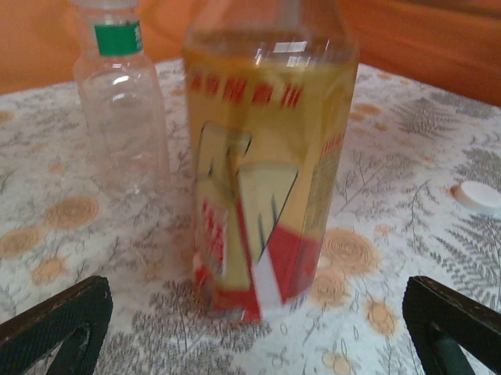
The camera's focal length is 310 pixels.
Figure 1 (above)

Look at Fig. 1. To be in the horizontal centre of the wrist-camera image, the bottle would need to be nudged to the right.
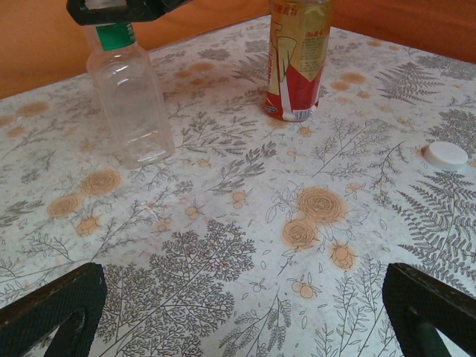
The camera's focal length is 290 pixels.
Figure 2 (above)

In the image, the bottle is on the left.
